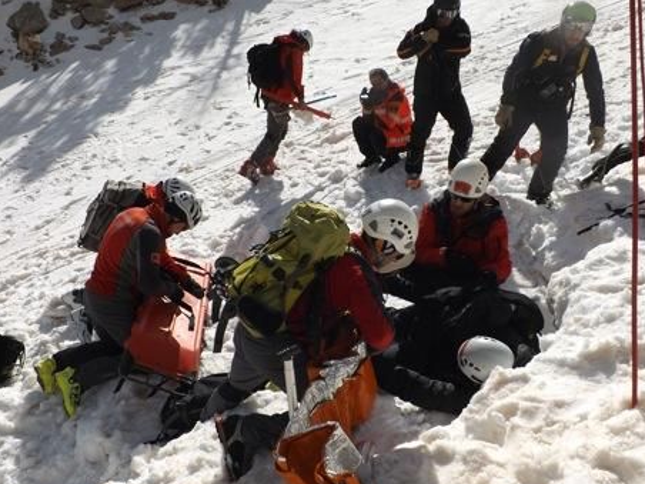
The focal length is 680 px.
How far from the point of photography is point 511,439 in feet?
10.8

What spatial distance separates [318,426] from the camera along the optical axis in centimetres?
304

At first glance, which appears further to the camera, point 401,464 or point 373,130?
point 373,130

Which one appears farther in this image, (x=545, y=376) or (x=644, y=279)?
(x=644, y=279)

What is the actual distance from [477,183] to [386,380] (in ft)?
5.37

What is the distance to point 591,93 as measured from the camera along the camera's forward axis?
6306 millimetres

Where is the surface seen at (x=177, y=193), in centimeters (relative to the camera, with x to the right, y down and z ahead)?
(-110, -37, 524)

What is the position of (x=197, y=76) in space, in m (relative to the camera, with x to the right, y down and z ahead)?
(-2.21, -2.94, 12.22)

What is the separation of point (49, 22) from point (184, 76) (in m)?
3.95

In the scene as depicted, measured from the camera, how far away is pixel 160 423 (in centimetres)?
525

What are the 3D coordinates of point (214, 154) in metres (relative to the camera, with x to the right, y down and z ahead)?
(-1.51, -1.22, 9.64)

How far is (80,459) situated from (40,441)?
0.43m

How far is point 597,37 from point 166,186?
7405 mm

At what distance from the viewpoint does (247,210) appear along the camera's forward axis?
802 cm

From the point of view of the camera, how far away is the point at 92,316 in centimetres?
540

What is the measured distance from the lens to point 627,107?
784cm

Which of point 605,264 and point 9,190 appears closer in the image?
point 605,264

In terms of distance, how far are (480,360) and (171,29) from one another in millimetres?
11747

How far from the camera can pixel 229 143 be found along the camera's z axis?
389 inches

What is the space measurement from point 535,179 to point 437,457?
13.1ft

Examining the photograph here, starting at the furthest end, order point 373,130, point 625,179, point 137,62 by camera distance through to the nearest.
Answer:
point 137,62, point 373,130, point 625,179

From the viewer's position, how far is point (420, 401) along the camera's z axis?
4056 mm

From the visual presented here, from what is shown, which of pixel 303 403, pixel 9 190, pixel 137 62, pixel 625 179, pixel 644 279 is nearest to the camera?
pixel 303 403
